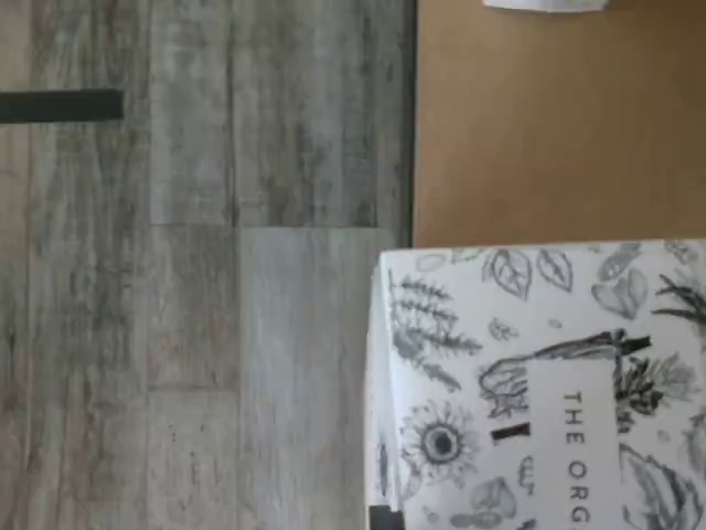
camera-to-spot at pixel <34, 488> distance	0.394 metres
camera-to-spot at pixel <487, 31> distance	0.327 metres
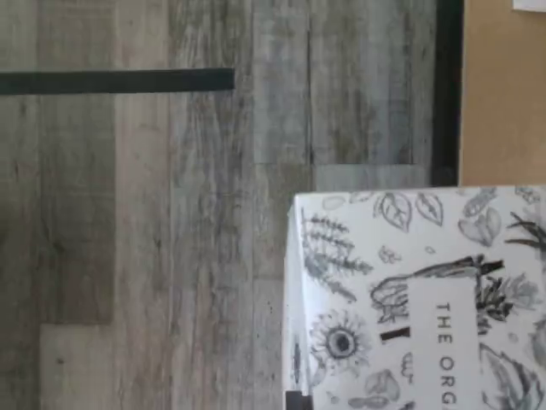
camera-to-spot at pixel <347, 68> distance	0.434 metres
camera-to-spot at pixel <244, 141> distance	0.436 metres
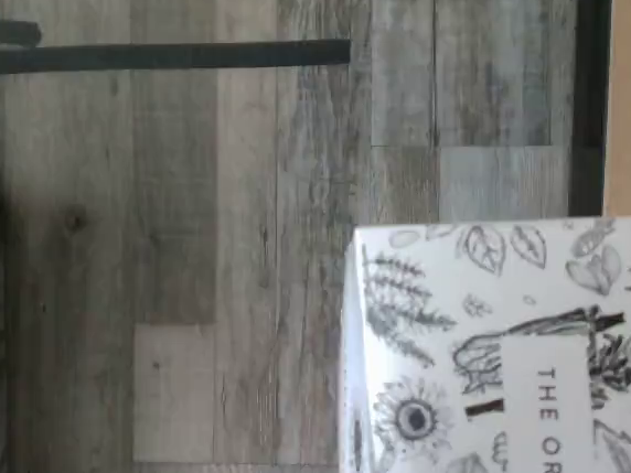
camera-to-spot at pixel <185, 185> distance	0.520 metres
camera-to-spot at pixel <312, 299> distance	0.513 metres
